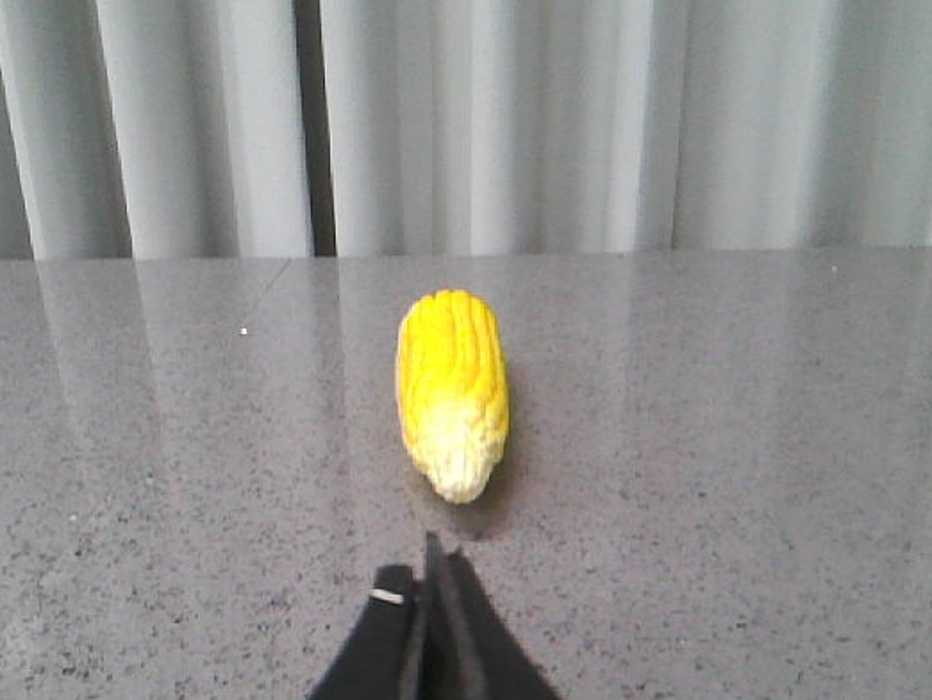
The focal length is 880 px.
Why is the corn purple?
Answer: It's yellow, not purple.
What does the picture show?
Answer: A gripper's dark fingers point toward a yellow corn cob on a speckled grey surface, with pale vertical folds behind it.
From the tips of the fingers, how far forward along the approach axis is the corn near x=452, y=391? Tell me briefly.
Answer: Estimated 8.7 in.
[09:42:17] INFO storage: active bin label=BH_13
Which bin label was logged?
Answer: The logged bin label is BH_13.
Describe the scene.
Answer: A yellow ear of corn with a pale tip lies on a speckled grey surface. Behind it hangs a light grey, pleated backdrop that looks like a curtain. The dark tips of a gripper show at the bottom of the view.
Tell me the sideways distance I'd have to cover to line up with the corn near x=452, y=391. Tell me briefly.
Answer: Probably 0.4 in right.
